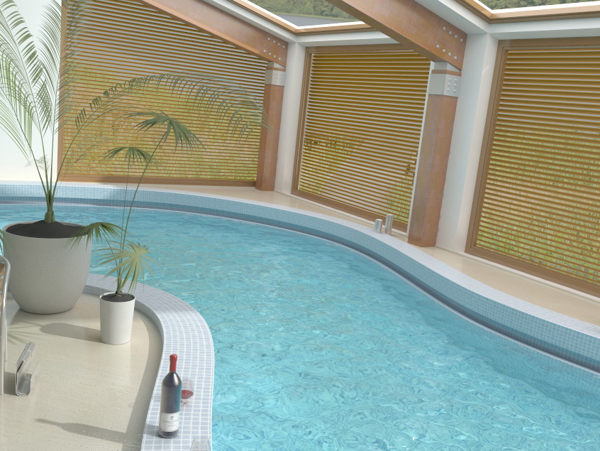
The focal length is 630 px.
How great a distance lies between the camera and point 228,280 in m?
7.40

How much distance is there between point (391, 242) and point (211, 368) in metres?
5.18

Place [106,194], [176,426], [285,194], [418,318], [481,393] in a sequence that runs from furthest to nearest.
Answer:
[285,194]
[106,194]
[418,318]
[481,393]
[176,426]

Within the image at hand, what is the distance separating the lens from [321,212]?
1142cm

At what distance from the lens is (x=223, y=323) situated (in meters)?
5.95

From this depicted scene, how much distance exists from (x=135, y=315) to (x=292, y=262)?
3.61 meters

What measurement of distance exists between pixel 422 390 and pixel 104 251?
4831 mm

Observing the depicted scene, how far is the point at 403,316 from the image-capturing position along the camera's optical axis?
6.72 meters

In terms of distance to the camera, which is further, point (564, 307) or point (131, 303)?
point (564, 307)

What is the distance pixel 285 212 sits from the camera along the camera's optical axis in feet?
35.2

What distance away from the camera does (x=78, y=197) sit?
35.8 feet

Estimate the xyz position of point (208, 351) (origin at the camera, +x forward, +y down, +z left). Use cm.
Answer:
(440, 88, 64)

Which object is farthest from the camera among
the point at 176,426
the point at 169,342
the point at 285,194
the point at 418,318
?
the point at 285,194

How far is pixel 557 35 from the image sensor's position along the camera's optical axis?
25.4 feet

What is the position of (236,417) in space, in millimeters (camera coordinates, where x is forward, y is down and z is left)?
(4197, 1286, 424)

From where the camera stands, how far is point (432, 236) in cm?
927

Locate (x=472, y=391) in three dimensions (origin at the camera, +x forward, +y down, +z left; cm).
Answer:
(498, 133, -139)

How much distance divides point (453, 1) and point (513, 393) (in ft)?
17.0

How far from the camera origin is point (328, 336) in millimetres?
5891

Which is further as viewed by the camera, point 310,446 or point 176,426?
point 310,446

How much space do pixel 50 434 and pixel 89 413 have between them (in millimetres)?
283

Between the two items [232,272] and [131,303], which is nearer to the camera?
[131,303]

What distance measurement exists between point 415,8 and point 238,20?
498 cm
